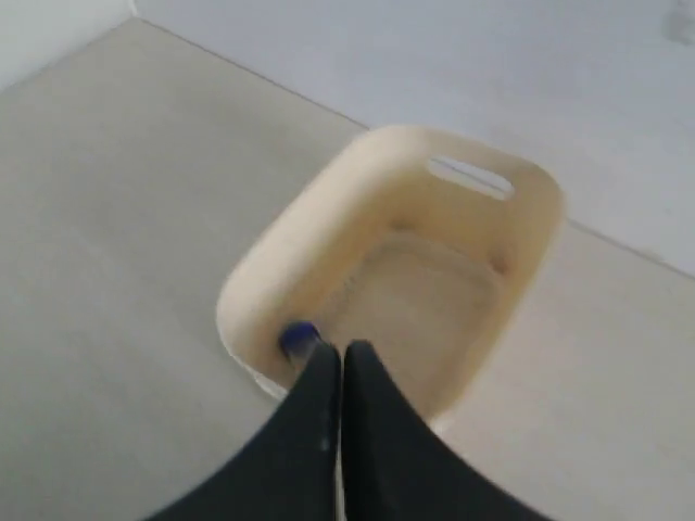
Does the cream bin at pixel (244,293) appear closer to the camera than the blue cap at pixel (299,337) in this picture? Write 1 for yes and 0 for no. 1
